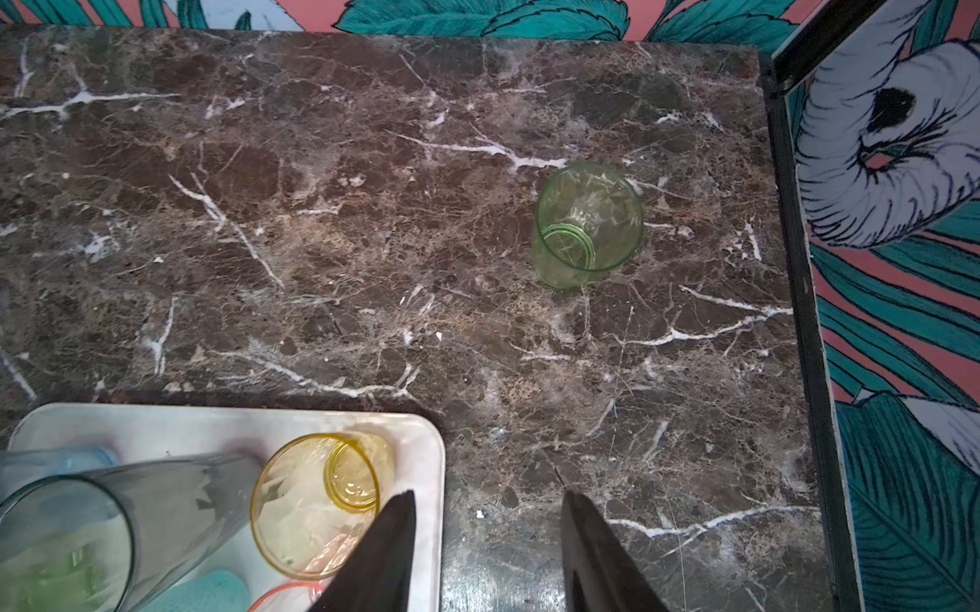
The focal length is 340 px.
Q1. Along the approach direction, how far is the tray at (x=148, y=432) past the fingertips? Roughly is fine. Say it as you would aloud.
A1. seventeen centimetres

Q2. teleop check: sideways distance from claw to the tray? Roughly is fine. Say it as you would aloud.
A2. left thirty-one centimetres

